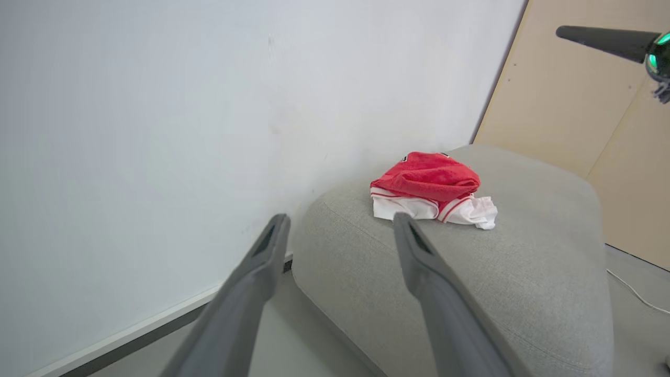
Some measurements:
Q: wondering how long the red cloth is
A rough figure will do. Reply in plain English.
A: 157 millimeters or so.
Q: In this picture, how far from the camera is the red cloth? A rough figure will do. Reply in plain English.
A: The red cloth sits about 437 millimeters away.
